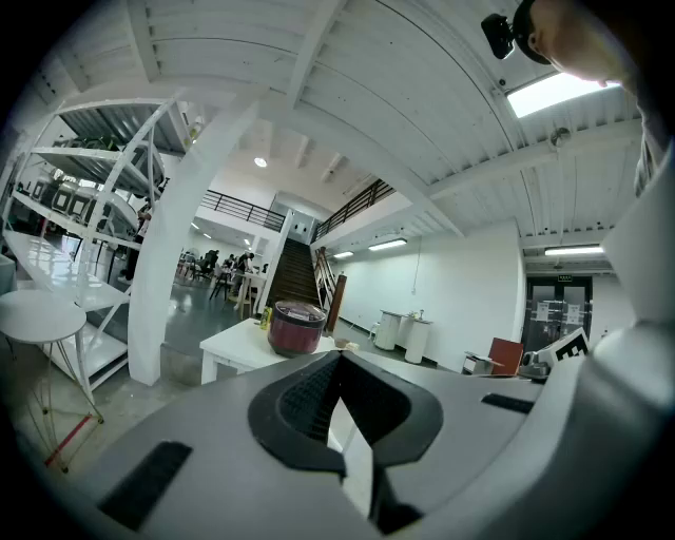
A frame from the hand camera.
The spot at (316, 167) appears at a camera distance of 6.83 m.
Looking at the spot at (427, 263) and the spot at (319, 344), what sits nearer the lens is the spot at (319, 344).
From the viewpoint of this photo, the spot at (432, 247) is 3.09 m away.
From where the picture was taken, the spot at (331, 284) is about 4.08 m away.
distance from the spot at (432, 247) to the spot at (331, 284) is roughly 2.54 m
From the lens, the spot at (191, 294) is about 2.72 m away.
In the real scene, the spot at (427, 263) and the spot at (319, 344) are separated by 3.03 m, point to point.
